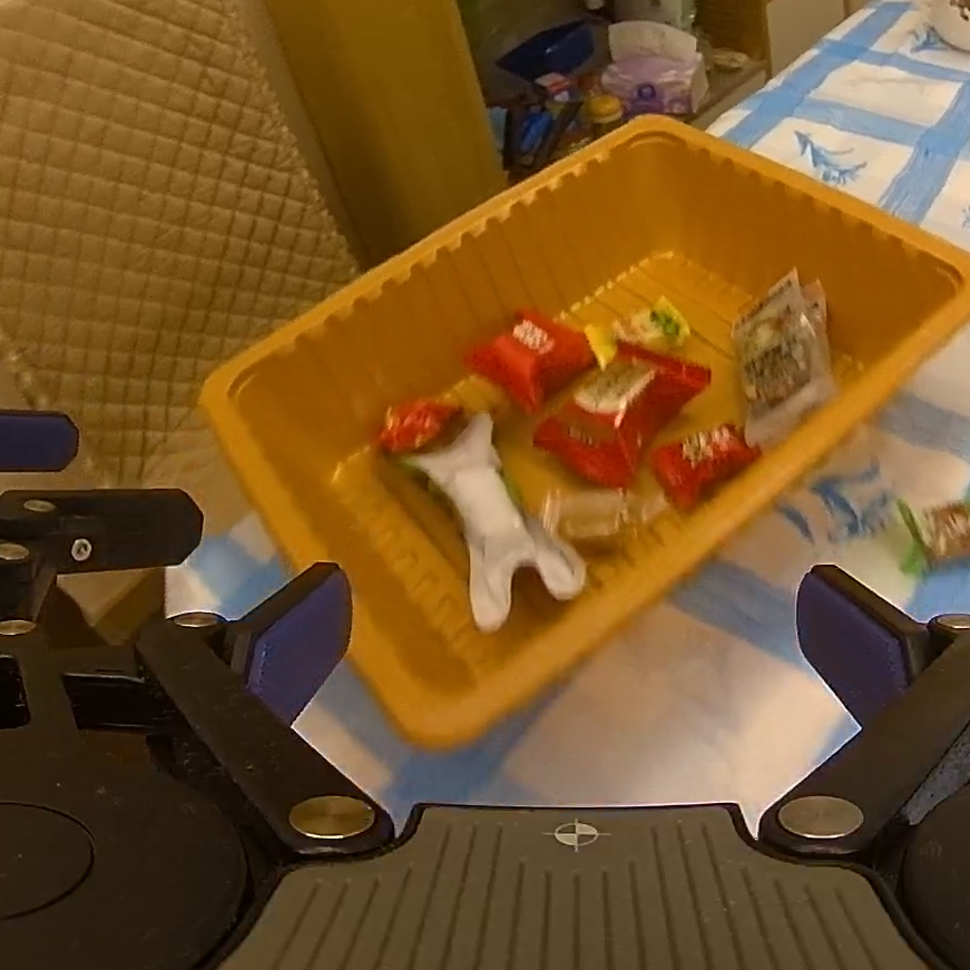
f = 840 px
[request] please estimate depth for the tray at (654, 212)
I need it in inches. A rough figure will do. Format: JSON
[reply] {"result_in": 17}
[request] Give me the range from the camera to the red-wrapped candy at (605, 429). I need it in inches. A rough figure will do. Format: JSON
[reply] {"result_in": 13}
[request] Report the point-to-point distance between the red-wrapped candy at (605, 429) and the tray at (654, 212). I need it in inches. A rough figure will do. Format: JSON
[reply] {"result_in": 6}
